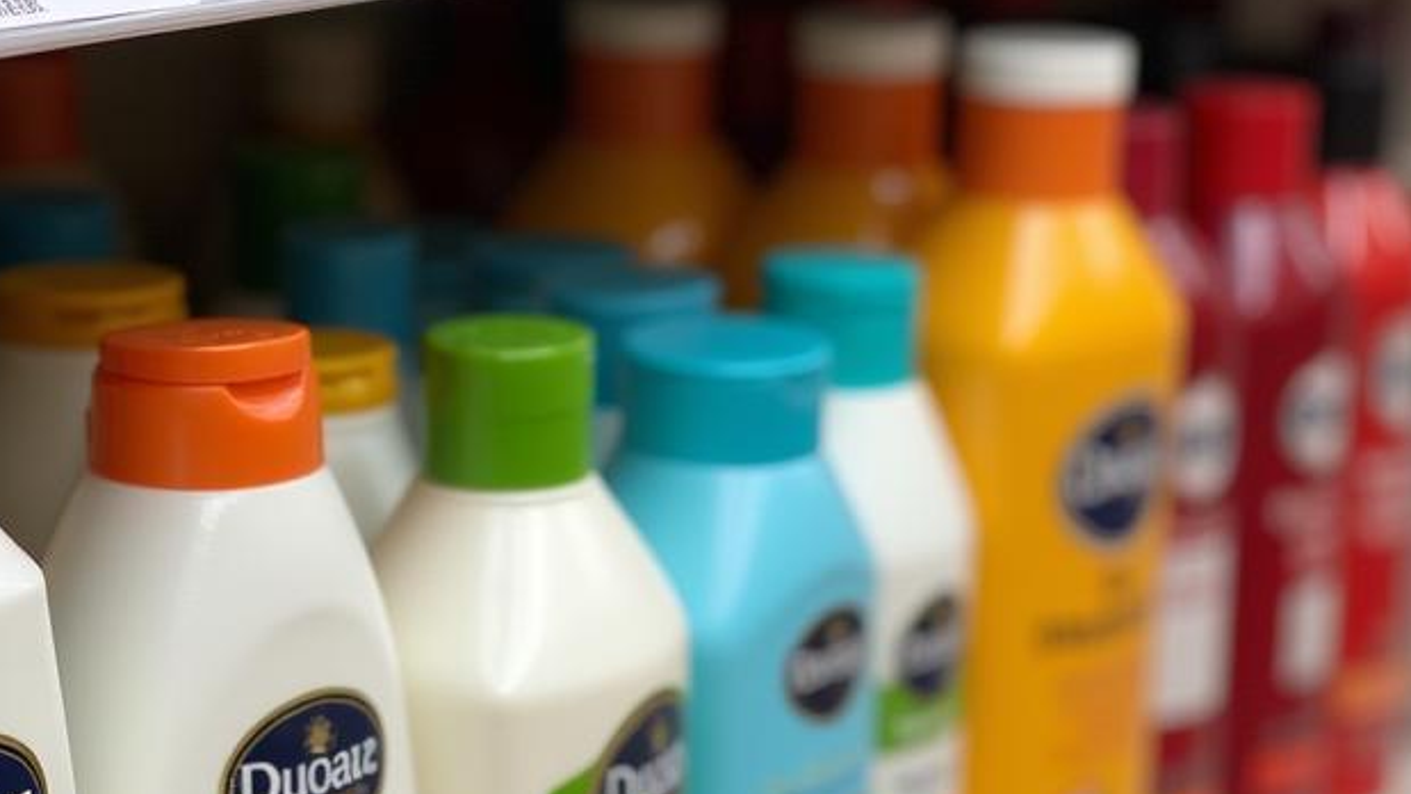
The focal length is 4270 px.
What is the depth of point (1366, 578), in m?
1.129
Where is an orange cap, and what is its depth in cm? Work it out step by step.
Location: (206, 407)
Edge pixels: (94, 409), (317, 404)
Size in pixels = √((317 - 94)² + (409 - 404)²) = 223 px
Actual size ≈ 3.4 cm
Distance from the camera = focal length × actual size / size in pixels = 4270 × 3.4 / 223 = 65.1 cm
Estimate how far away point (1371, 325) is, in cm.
108.2
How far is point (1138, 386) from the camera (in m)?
0.914
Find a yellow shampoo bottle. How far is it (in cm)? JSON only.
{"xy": [1047, 541], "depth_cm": 91.0}
